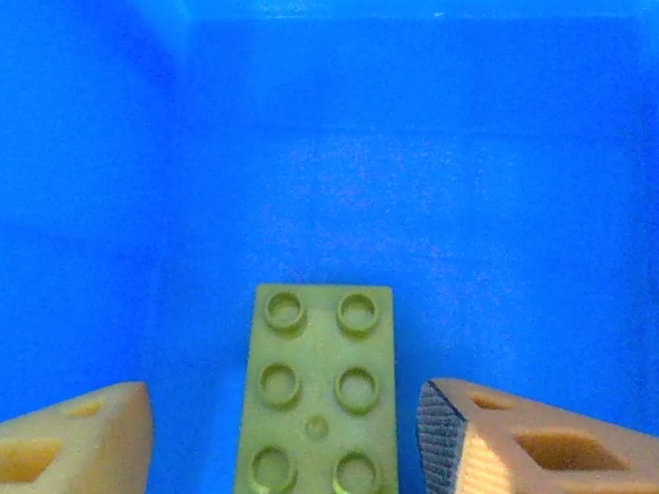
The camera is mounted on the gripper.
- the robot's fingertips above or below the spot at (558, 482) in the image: Above.
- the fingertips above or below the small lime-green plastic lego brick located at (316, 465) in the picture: Above.
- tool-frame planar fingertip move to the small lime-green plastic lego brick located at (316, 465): Right 0.6 cm and down 1.5 cm.
